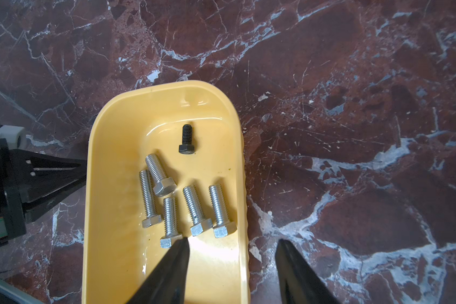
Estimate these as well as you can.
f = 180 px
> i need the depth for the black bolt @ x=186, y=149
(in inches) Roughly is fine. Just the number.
8
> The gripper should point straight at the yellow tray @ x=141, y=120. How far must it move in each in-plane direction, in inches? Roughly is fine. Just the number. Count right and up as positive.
-4, 0
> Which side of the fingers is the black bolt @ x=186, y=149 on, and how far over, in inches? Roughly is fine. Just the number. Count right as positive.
-2
